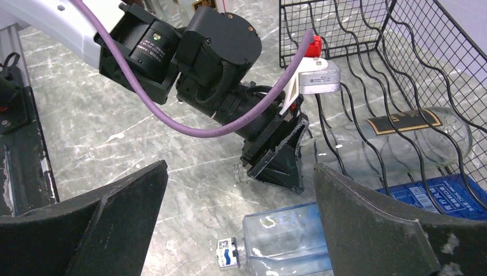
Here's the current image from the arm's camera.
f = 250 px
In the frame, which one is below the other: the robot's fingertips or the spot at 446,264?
The spot at 446,264

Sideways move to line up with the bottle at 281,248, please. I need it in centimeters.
Right: 4.1 centimetres

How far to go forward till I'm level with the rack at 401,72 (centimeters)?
About 29.5 centimetres

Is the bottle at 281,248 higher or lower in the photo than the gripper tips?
Lower

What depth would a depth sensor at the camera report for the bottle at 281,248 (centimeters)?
About 26.1 centimetres

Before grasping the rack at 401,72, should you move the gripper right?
Yes

